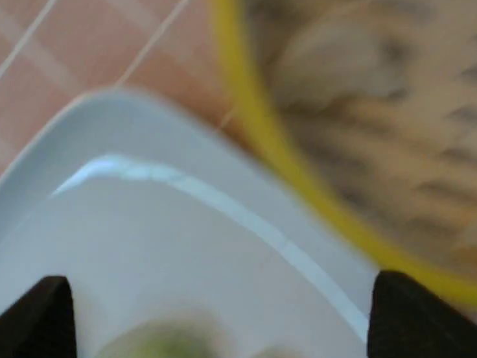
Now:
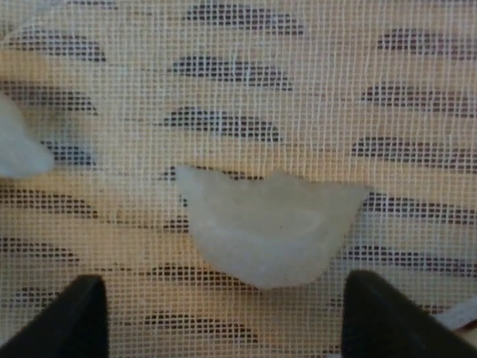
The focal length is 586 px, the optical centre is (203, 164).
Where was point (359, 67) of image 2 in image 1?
out of view
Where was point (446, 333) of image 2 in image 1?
on the gripper
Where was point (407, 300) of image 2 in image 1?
on the gripper
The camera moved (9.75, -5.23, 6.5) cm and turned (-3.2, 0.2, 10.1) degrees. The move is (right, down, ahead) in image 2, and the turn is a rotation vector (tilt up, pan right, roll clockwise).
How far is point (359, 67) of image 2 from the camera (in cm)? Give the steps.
Match in image 1: out of view, so can't triangulate
Depth by eye ≈ 14.7 cm
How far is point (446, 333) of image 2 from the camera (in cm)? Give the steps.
Match in image 1: it moves with the camera, so can't triangulate
Depth by eye ≈ 8.9 cm
